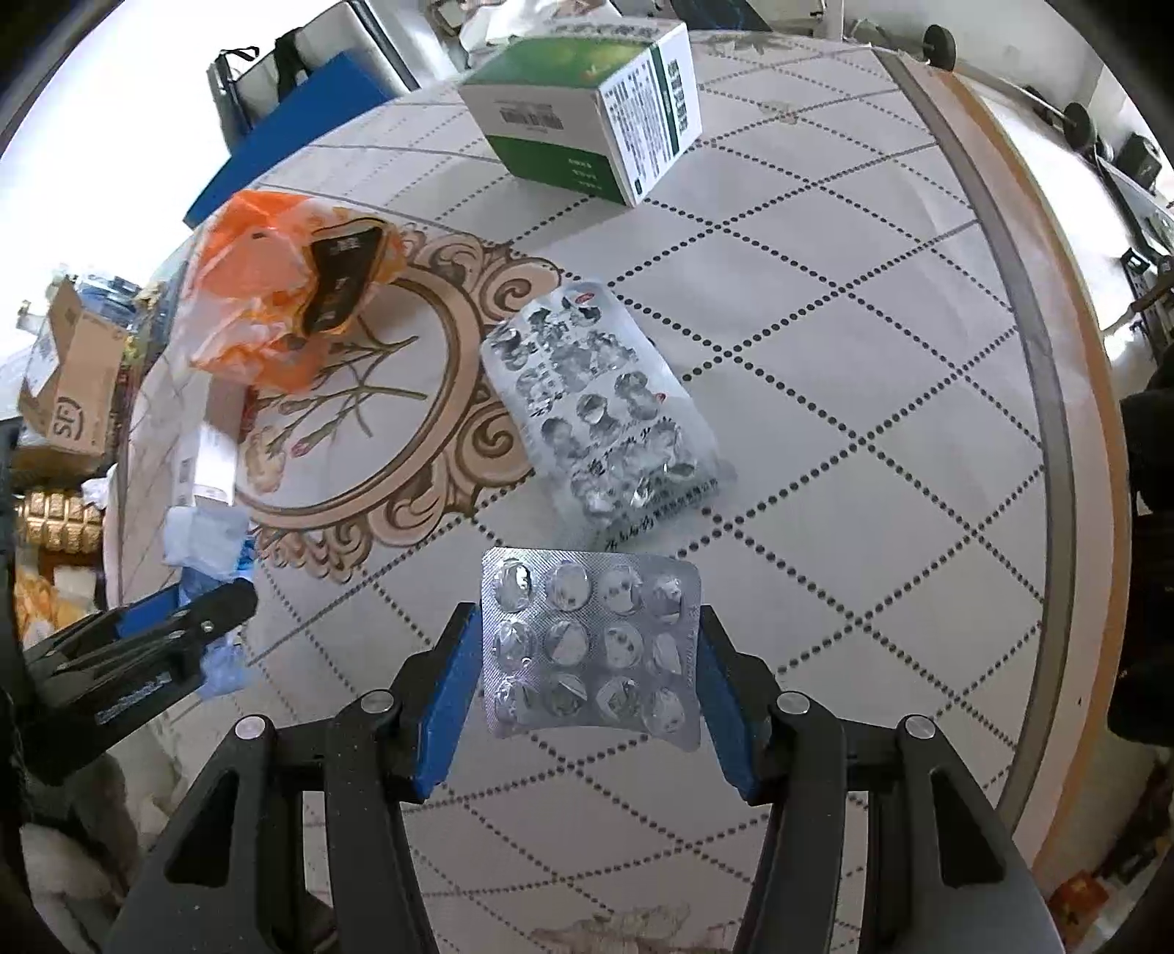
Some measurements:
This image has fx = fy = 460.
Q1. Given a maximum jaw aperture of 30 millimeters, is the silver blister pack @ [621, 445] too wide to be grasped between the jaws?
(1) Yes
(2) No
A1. 1

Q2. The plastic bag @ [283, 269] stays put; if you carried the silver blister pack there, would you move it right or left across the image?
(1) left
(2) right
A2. 1

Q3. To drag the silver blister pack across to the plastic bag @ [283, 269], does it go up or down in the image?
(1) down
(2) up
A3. 2

